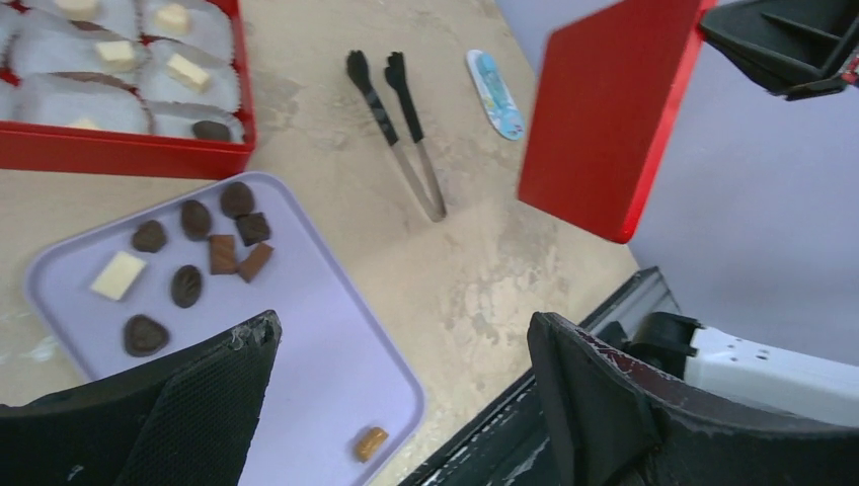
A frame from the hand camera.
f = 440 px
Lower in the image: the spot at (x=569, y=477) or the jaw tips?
The spot at (x=569, y=477)
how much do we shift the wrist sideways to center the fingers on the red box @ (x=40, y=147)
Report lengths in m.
0.283 meters left
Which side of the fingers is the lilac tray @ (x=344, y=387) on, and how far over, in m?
0.080 meters left
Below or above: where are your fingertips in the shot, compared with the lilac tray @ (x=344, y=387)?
Above
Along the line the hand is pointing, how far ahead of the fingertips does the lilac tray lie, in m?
Approx. 0.102 meters
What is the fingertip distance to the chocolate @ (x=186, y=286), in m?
Approx. 0.291 meters
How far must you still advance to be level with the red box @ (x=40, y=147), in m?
Approx. 0.186 meters
